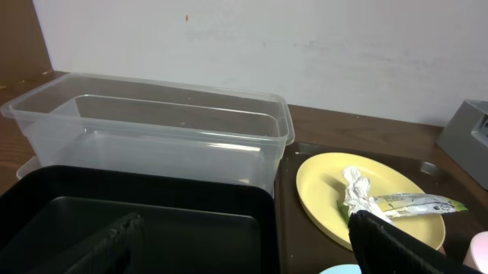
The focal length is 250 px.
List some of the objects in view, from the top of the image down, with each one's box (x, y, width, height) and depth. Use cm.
clear plastic container: [2, 74, 292, 119]; 25.7 cm
gray plastic device: [437, 100, 51, 90]; 46.1 cm
brown serving tray: [275, 143, 213, 131]; 27.0 cm
yellow plate: [297, 153, 148, 97]; 36.4 cm
black plastic tray: [0, 166, 279, 107]; 27.8 cm
crumpled white tissue: [342, 166, 51, 59]; 29.3 cm
crumpled plastic wrapper: [374, 193, 93, 25]; 29.5 cm

